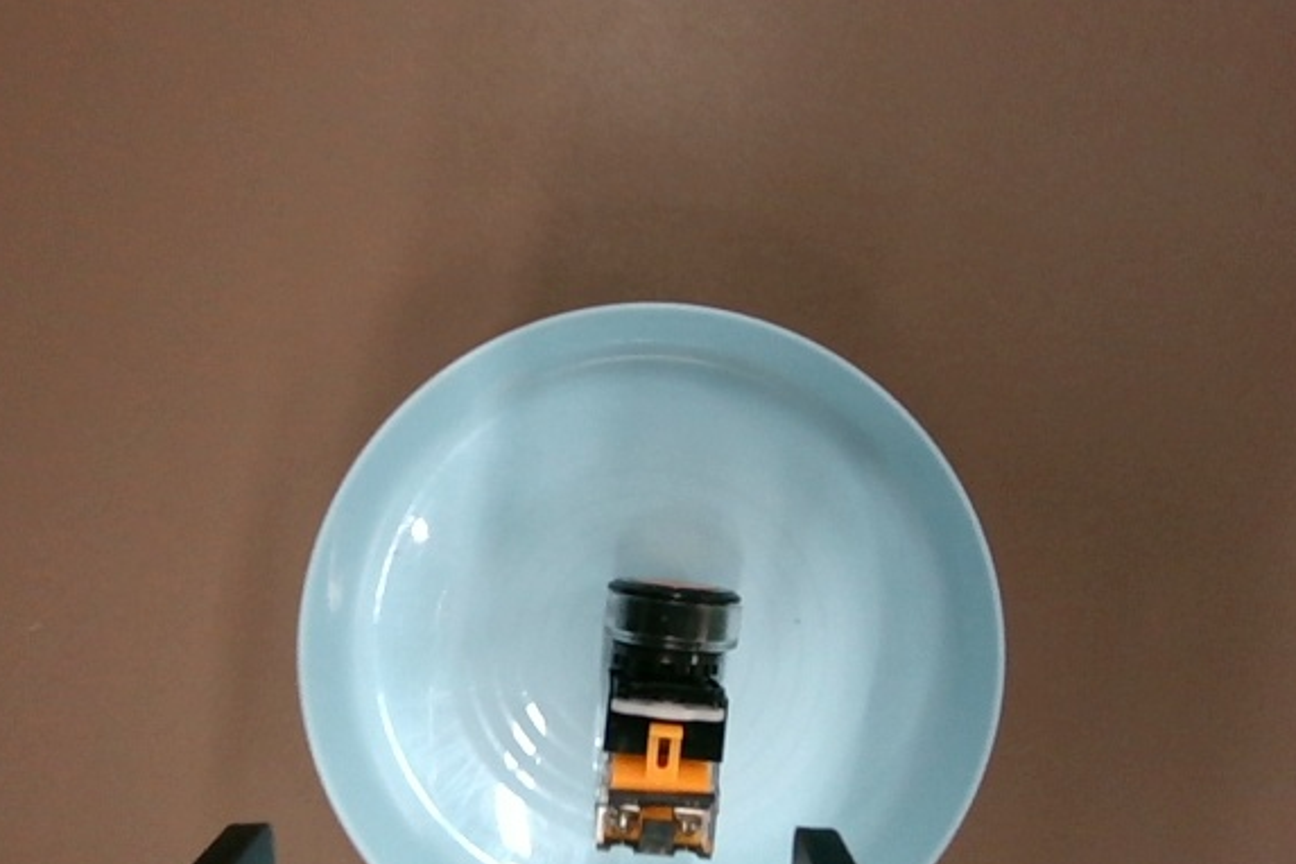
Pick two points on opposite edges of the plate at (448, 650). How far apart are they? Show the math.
True size ≈ 18.5 cm
Edge pixels: (352, 843), (943, 461)
Size in the image = √((943 − 352)² + (843 − 461)²) = 704 px
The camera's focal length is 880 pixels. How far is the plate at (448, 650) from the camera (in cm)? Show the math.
Distance from the camera = focal length × true size / size in the image = 880 × 18.5 / 704 = 23.1 cm
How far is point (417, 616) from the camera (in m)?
0.244
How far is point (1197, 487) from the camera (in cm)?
24.6
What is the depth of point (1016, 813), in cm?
25.0
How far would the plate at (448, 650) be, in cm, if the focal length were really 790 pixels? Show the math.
Distance from the camera = focal length × true size / size in the image = 790 × 18.5 / 704 = 20.8 cm
